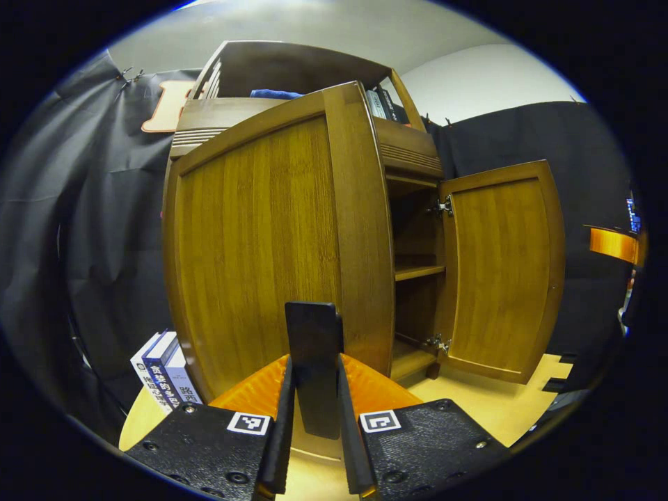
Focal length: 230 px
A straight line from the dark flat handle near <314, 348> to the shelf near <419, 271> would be 38.7 cm long.
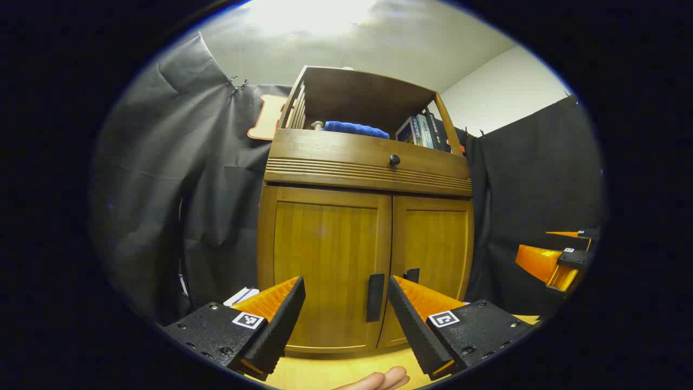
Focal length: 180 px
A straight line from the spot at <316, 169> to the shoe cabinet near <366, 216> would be 15.1 cm long.
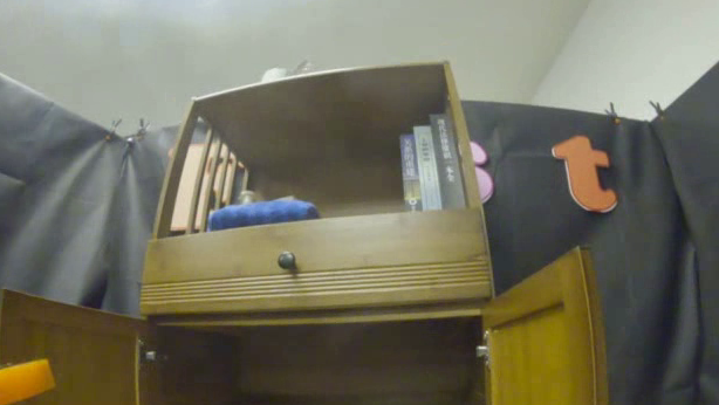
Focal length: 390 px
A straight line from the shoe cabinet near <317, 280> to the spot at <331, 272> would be 2.4 cm long.
